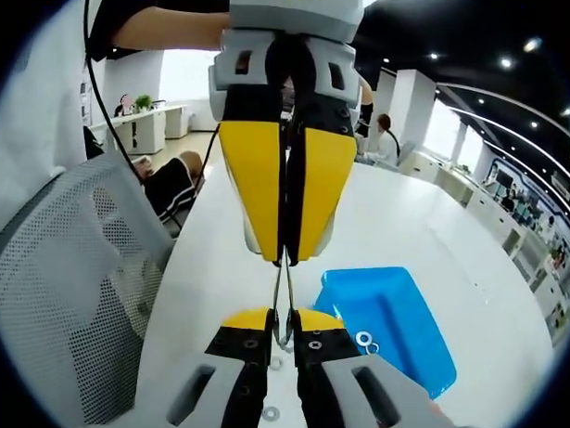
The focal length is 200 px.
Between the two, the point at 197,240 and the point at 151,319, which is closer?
the point at 151,319

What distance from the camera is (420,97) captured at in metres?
2.879

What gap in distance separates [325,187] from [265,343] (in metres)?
0.065

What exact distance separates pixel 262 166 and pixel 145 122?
11.706ft

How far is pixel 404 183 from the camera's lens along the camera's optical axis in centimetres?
74.1

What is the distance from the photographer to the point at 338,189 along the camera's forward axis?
0.213 feet

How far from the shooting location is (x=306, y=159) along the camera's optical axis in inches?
2.56

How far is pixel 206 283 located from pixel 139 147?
11.835 ft

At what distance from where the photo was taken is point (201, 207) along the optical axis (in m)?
0.338

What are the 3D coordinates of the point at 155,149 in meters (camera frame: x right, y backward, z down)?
(-2.190, -2.667, -1.103)

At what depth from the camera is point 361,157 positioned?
2174 mm

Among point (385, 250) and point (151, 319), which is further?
point (385, 250)

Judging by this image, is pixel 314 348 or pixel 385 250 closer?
pixel 314 348

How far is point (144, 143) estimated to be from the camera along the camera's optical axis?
2554mm

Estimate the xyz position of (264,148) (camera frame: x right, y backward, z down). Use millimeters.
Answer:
(-7, -62, -22)

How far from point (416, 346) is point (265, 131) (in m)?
0.254

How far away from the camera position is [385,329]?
0.609 ft

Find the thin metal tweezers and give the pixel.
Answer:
[276, 297]
